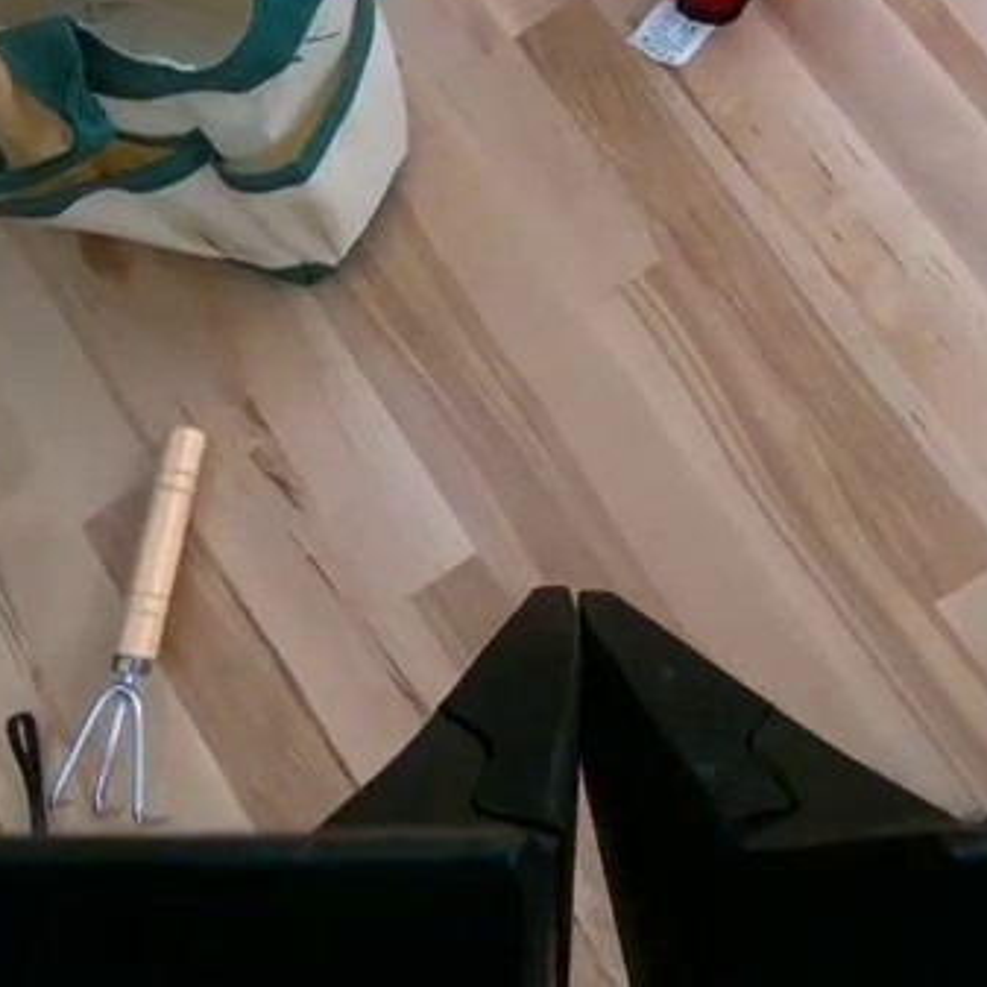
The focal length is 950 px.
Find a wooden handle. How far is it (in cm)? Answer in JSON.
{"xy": [171, 502], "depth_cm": 37.5}
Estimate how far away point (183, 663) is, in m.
0.381
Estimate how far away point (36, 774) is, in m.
0.378
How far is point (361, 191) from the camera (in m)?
0.354
